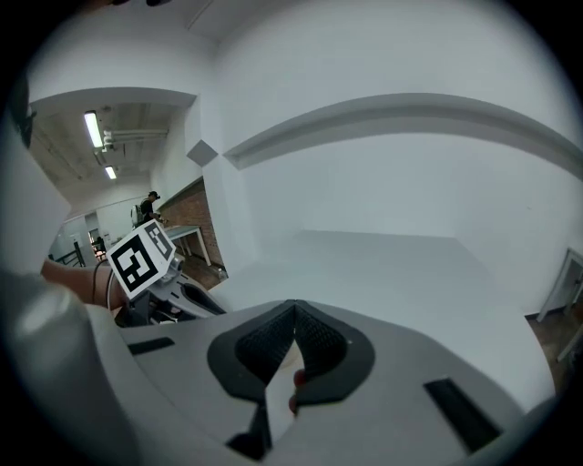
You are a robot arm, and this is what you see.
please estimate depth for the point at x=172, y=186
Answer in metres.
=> About 2.156 metres.
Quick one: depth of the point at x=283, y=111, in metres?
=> About 0.670 metres.
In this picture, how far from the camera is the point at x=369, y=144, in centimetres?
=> About 64.0 centimetres.
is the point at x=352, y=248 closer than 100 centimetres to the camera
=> Yes.
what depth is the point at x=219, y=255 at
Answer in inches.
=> About 80.8 inches.
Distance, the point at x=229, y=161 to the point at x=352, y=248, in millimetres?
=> About 1257 millimetres.
